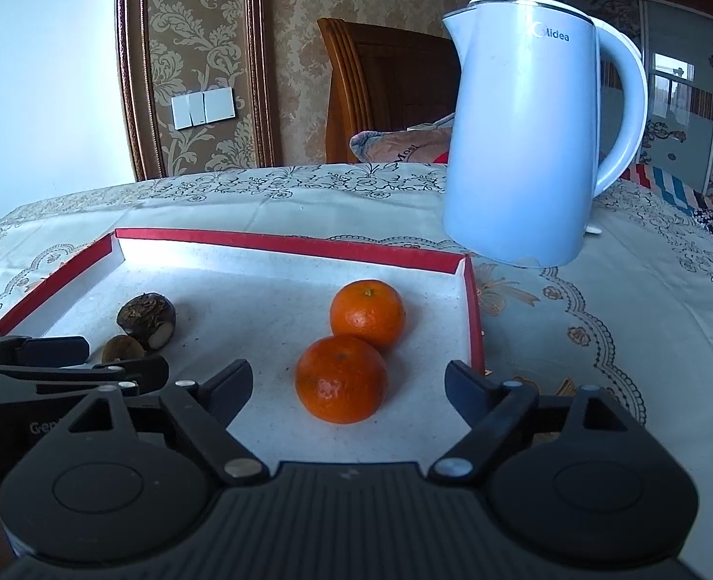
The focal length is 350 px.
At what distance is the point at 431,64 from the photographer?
122.9 centimetres

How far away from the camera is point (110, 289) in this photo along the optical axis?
0.261 meters

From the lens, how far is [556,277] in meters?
0.272

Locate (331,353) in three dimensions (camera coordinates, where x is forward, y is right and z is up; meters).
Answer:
(0.162, -0.012, -0.029)

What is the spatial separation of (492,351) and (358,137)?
97.7 centimetres

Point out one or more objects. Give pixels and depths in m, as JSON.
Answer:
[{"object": "tray", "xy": [287, 245], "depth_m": 0.258}]

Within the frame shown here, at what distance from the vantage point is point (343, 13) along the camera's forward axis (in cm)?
97.5

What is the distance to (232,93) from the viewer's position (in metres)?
0.830

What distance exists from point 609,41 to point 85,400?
40.7 centimetres

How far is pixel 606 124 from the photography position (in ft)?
8.019

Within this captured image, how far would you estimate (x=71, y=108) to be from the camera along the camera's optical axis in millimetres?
593

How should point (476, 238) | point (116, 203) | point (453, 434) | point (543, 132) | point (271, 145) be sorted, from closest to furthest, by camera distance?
point (453, 434) < point (543, 132) < point (476, 238) < point (116, 203) < point (271, 145)

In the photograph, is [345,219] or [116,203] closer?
[345,219]

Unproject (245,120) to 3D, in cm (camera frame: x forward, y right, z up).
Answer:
(90.0, -31.2, 47.9)

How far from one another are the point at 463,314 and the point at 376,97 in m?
1.080

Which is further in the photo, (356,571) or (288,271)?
(288,271)

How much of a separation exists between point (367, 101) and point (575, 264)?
3.201ft

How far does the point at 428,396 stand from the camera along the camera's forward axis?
0.179m
